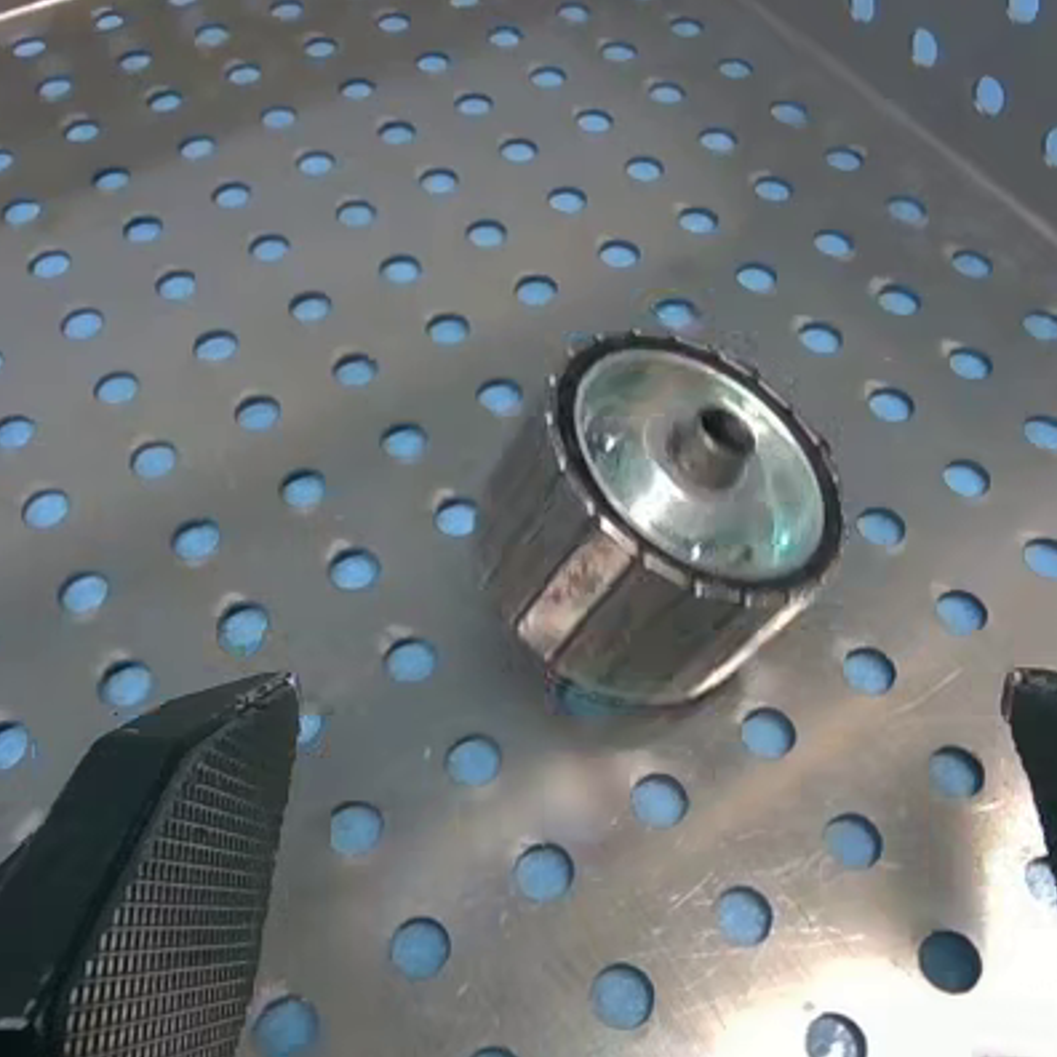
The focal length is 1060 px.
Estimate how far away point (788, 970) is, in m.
0.113
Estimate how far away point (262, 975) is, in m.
0.112
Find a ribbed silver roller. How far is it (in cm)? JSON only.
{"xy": [660, 532], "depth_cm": 10.5}
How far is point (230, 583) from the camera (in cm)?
13.8
